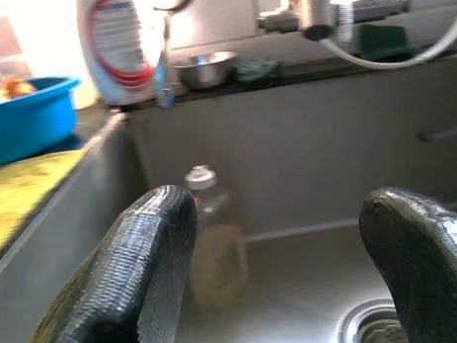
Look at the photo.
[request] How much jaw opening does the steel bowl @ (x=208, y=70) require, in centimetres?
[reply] 6.8 cm
